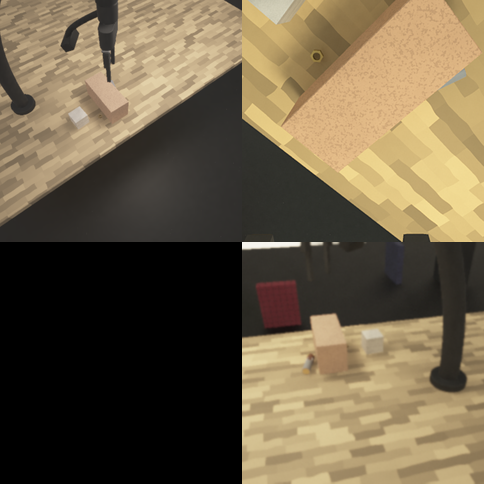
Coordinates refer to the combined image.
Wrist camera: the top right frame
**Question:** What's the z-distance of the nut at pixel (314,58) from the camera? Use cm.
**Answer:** 28.8 cm.

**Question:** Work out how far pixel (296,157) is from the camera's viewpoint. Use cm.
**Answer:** 34.9 cm.

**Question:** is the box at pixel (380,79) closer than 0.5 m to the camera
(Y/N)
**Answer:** Y.

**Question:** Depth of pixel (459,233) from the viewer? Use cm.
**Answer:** 42.0 cm.

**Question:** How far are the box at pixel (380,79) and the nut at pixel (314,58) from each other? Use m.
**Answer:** 0.107 m.

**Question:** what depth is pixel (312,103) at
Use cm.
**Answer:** 22.6 cm.

